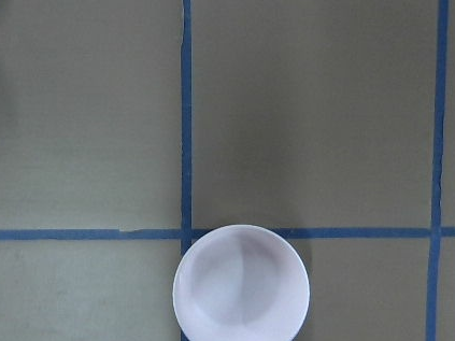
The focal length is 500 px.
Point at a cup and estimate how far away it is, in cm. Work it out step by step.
Pixel: (240, 287)
Endpoints: (173, 294), (309, 294)
Size in the image = 309 − 173 = 136 px
Real size ≈ 11.8 cm
Distance from the camera = focal length × real size / size in the image = 500 × 11.8 / 136 = 43.4 cm
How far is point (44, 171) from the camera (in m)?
0.464
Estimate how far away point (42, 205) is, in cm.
46.6
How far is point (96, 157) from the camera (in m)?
0.465
